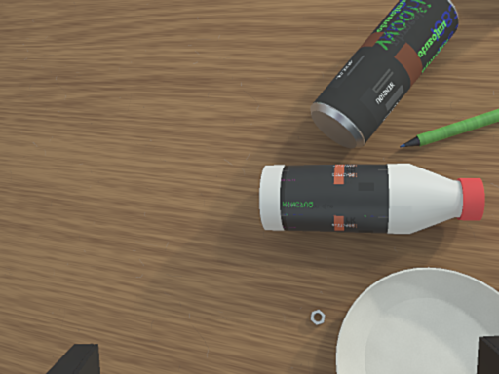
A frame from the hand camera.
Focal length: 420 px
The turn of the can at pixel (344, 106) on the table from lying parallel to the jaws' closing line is 48°.
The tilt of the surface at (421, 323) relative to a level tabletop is 0°.
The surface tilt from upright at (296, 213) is 45°.
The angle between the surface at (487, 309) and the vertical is 54°.
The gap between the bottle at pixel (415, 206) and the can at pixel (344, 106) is 0.018 m.
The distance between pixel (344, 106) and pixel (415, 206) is 0.090 m.
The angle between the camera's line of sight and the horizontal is 66°.
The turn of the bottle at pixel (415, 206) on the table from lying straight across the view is 5°.
